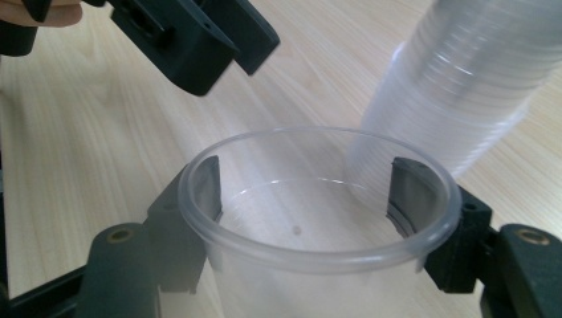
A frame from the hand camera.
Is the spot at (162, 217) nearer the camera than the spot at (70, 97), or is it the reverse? The spot at (162, 217).
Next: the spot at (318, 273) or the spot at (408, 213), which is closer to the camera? The spot at (318, 273).
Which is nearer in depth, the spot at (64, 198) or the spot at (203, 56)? The spot at (203, 56).
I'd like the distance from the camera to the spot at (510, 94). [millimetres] 125 millimeters.
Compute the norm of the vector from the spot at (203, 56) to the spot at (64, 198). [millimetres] 156 millimeters.
